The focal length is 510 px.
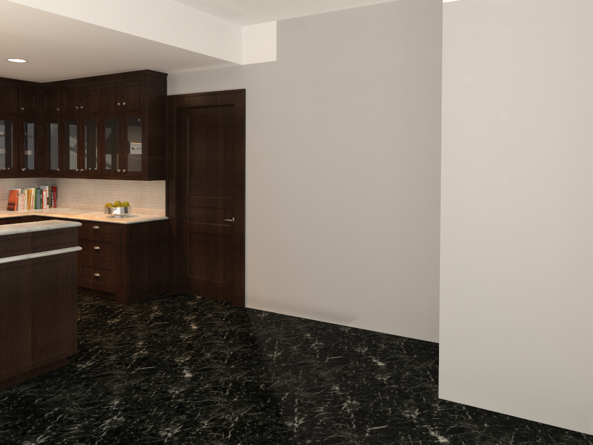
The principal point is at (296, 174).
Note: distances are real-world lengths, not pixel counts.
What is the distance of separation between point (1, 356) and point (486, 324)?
3173 millimetres

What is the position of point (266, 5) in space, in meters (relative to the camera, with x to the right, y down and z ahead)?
(-0.28, -1.55, 4.72)

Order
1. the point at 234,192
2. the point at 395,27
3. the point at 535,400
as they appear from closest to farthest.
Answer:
the point at 535,400
the point at 395,27
the point at 234,192

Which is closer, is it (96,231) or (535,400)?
(535,400)

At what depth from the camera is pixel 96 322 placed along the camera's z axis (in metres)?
4.94

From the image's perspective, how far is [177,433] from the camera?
2.92 meters

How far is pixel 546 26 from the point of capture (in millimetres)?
3010

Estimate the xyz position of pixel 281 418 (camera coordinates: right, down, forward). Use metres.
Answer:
(-0.09, 1.48, 3.10)

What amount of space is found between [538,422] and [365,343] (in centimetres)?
159

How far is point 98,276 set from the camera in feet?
19.1

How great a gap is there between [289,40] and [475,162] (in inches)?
102

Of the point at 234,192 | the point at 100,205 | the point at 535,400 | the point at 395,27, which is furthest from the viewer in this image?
the point at 100,205

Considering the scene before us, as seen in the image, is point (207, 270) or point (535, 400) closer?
point (535, 400)

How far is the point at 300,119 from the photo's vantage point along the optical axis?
16.7 feet

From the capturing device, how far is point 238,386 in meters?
3.54

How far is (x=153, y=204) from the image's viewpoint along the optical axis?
20.2 ft

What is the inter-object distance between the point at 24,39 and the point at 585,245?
4514 mm

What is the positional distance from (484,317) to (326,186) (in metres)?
2.10

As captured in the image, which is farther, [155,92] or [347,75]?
[155,92]

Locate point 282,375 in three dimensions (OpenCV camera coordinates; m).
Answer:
(-0.10, 1.47, 3.73)

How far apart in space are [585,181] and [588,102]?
45cm

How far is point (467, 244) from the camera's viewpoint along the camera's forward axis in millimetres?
3266

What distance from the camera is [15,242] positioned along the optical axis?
3.47 metres
